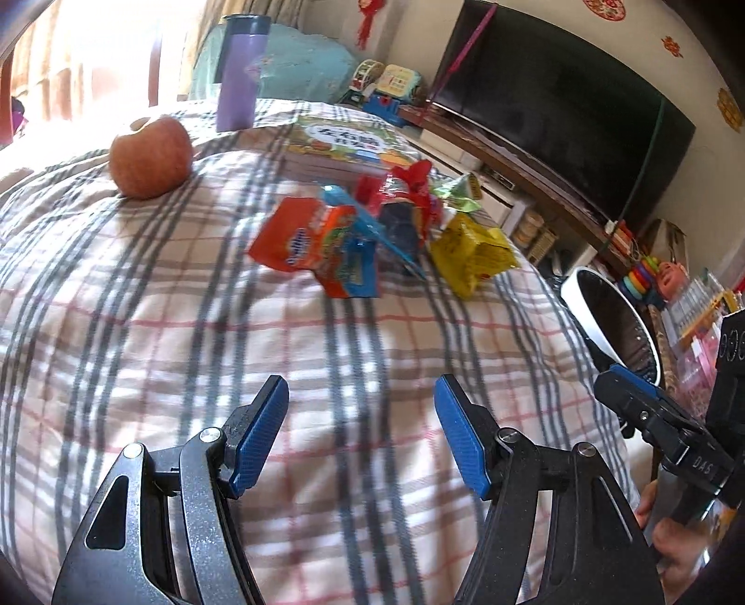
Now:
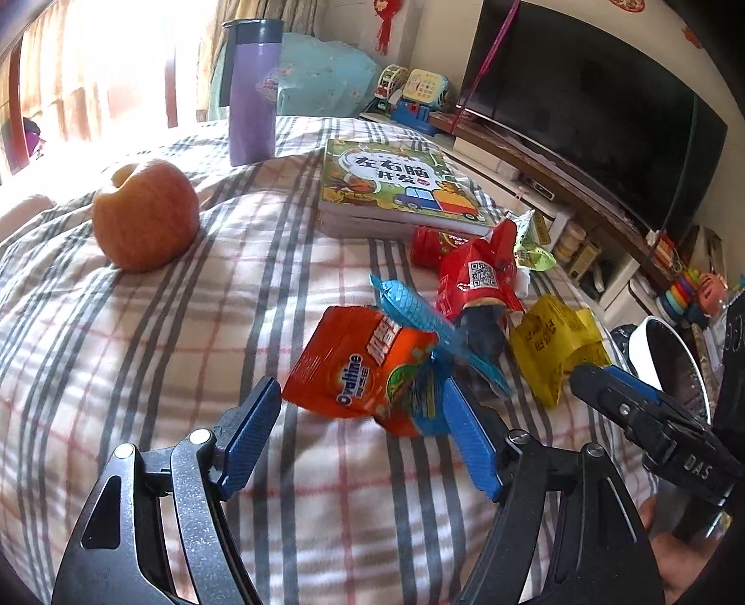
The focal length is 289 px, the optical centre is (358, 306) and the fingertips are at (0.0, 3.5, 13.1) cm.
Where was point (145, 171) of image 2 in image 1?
[159, 120]
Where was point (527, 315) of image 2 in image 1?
[445, 231]
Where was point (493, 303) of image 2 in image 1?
[404, 201]
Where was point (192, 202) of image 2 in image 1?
[189, 149]
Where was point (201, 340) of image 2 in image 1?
[191, 233]
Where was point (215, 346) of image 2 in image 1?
[201, 236]
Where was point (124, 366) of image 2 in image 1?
[127, 250]
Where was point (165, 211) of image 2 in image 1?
[172, 150]
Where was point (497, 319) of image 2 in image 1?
[413, 222]
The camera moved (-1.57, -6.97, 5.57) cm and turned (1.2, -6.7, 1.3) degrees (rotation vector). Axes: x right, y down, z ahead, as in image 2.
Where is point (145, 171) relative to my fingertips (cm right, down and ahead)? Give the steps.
Same point in image 1: (159, 120)
Lens distortion: too large to triangulate
Depth by eye ≈ 14.7 cm
Right of the camera ≈ -15.3 cm
Down from the camera ≈ -9.7 cm
From the fingertips = (right, down, depth) - fingertips = (-15.3, -9.7, 14.7) - (0.0, 3.5, 13.1) = (-15.3, -13.2, 1.6) cm
Between the fingers? no
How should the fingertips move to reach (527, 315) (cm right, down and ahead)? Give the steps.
Same point in image 1: (445, 231)
Lens distortion: too large to triangulate
Depth by eye ≈ 17.2 cm
Right of the camera ≈ 11.5 cm
Down from the camera ≈ 0.6 cm
From the fingertips = (right, down, depth) - fingertips = (11.5, 0.6, 17.2) - (0.0, 3.5, 13.1) = (11.5, -2.9, 4.1) cm
Between the fingers? no
